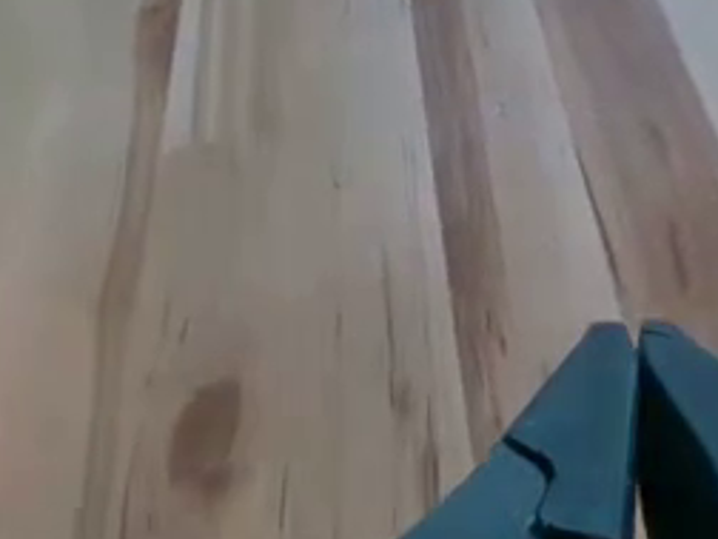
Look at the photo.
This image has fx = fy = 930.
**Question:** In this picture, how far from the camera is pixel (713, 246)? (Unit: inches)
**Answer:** The depth is 9.6in.

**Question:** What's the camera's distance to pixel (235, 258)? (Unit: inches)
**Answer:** It's roughly 11.1in from the lens.

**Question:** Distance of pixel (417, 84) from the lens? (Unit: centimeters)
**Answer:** Approximately 31.3cm.

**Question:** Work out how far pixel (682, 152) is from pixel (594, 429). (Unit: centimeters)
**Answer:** About 21.1cm apart.

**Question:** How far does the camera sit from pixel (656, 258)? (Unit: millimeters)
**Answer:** Roughly 246mm from the viewpoint.

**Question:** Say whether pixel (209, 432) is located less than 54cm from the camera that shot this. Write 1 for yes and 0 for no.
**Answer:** 1

